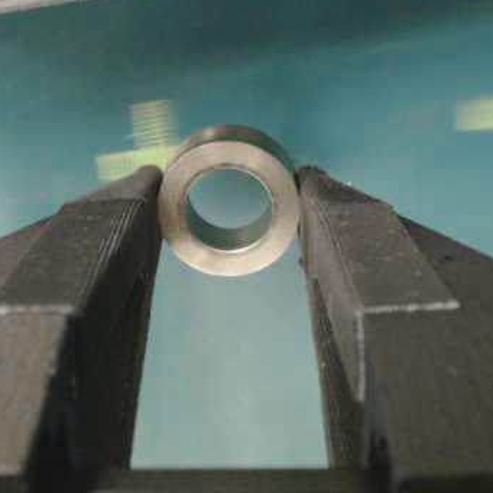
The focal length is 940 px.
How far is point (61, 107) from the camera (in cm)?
17.6
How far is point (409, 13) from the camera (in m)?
0.172
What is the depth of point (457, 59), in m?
0.175
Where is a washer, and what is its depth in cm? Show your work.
Position in the image: (217, 250)
Endpoints: (229, 125), (229, 275)
Apparent span = 275 - 125 = 150 px
Actual span ≈ 2.6 cm
Distance from the camera = focal length · actual span / apparent span = 940 · 2.6 / 150 = 16.3 cm
